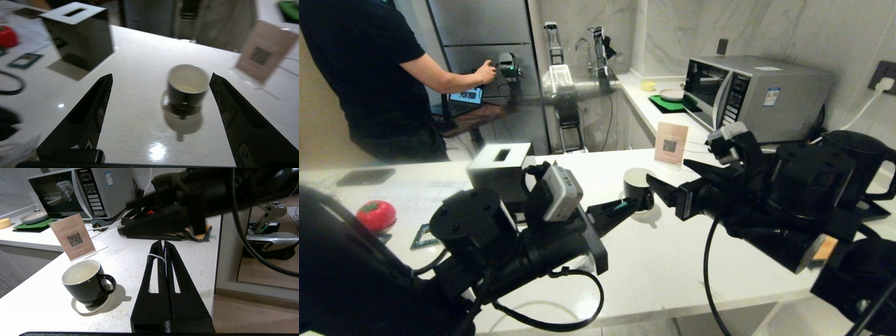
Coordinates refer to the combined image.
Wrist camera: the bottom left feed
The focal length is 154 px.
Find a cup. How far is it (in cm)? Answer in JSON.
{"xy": [83, 282], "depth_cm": 32.4}
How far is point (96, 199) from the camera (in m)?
0.75
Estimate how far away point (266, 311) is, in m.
1.10
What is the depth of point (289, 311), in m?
1.08
